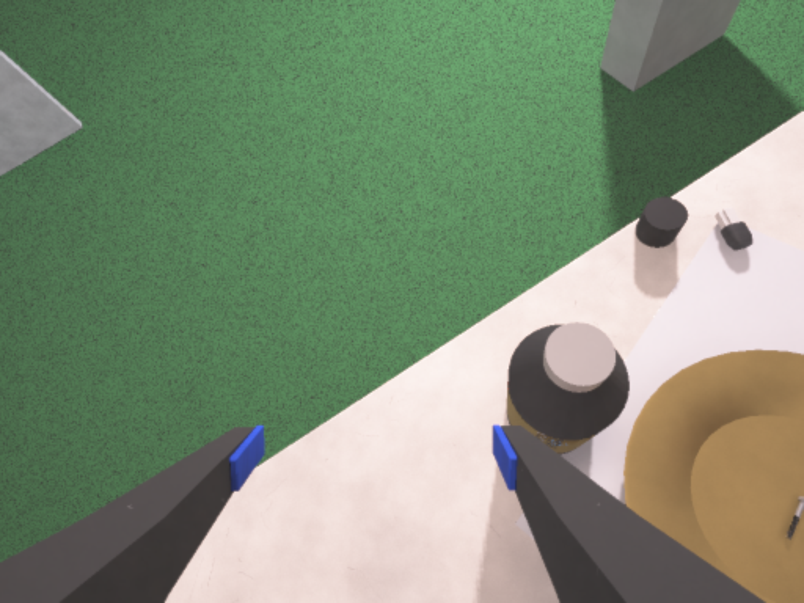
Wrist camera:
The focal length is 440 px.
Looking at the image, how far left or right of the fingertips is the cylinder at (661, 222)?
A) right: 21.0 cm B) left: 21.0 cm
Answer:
A) right: 21.0 cm
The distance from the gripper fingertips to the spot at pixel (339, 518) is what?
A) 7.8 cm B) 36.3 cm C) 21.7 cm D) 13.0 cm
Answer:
C) 21.7 cm
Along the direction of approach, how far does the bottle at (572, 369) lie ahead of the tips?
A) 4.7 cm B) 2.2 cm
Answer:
A) 4.7 cm
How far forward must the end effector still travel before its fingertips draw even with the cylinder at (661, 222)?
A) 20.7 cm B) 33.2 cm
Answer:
A) 20.7 cm
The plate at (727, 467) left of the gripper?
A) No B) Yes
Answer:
A) No
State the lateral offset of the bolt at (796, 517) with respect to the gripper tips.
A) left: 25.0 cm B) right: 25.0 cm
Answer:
B) right: 25.0 cm
